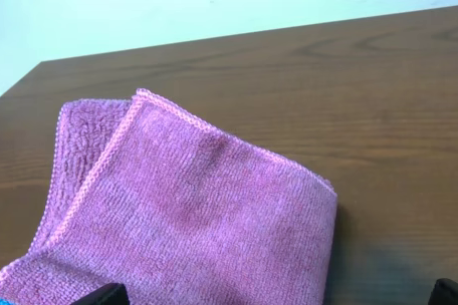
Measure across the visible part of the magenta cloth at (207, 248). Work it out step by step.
True size ≈ 15.5 cm
Endpoints: (50, 185), (322, 295)
Size in pixels = √((322 − 50)² + (295 − 185)²) = 293 px
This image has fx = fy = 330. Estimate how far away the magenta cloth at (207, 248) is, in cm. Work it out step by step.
Depth = focal length × true size / size in pixels = 330 × 15.5 / 293 = 17.5 cm
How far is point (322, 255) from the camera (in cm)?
18.2
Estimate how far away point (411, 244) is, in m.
0.245
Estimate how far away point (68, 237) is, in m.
0.162
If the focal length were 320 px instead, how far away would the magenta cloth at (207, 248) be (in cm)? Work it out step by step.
Depth = focal length × true size / size in pixels = 320 × 15.5 / 293 = 16.9 cm
